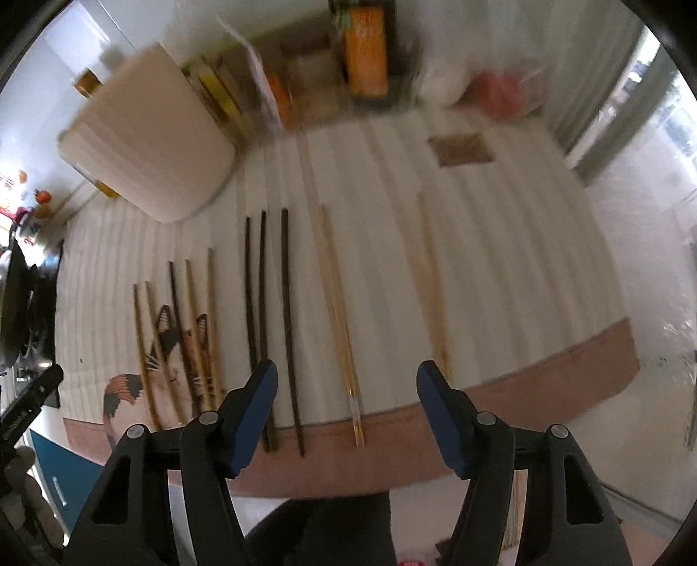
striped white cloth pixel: (500, 244)
